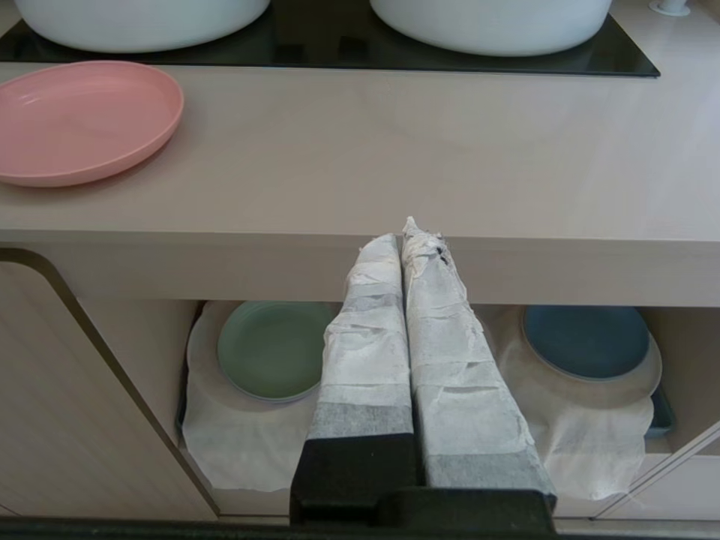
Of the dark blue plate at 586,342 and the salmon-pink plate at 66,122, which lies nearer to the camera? the salmon-pink plate
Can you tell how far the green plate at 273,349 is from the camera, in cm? 80.9 centimeters
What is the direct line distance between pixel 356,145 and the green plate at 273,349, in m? 0.448 meters
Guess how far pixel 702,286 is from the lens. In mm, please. 437 millimeters
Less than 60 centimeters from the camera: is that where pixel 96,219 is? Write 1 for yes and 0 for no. 1
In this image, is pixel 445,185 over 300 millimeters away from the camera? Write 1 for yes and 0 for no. 1
